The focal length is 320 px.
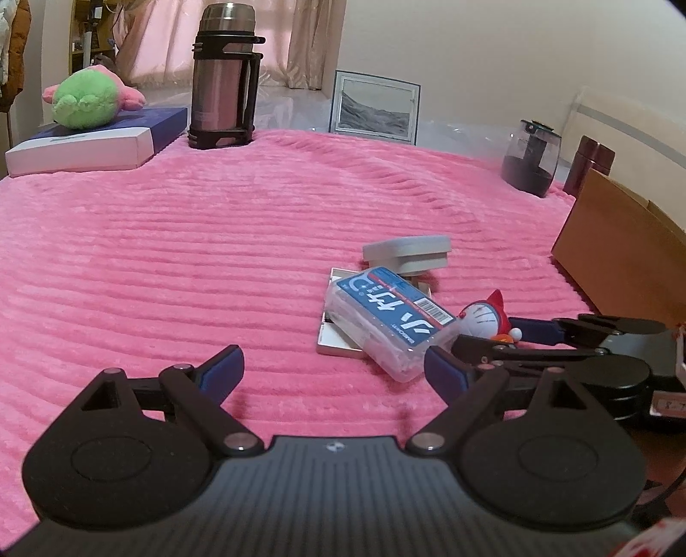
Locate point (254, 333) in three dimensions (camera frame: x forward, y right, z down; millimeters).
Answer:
(214, -54, 43)

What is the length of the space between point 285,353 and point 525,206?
50.4 centimetres

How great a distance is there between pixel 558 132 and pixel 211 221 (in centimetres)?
177.7

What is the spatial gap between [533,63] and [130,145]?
1.647 meters

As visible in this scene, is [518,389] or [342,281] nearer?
[518,389]

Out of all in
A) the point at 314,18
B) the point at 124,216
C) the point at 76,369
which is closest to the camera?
the point at 76,369

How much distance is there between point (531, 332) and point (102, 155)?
24.40 inches

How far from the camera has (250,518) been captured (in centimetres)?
4.0

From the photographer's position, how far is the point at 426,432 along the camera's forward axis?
6.3cm

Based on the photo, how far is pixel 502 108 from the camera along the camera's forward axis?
3.981ft

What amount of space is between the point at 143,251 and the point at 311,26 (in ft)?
6.048

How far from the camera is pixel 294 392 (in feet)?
0.595

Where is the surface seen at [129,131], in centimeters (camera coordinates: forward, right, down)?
(42.8, -35.0, -24.0)

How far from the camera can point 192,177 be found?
0.410m

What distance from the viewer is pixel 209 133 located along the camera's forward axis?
1.735 ft

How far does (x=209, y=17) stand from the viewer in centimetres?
39.8

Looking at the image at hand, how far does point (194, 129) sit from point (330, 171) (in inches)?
11.64

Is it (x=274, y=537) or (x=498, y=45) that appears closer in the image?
(x=274, y=537)

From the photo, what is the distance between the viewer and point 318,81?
1659 millimetres

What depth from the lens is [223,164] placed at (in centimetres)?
46.0

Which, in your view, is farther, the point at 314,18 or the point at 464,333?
the point at 314,18

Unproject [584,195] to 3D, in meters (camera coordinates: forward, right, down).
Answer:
(0.290, 0.302, -0.092)

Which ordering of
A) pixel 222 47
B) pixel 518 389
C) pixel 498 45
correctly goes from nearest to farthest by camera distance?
pixel 518 389, pixel 222 47, pixel 498 45
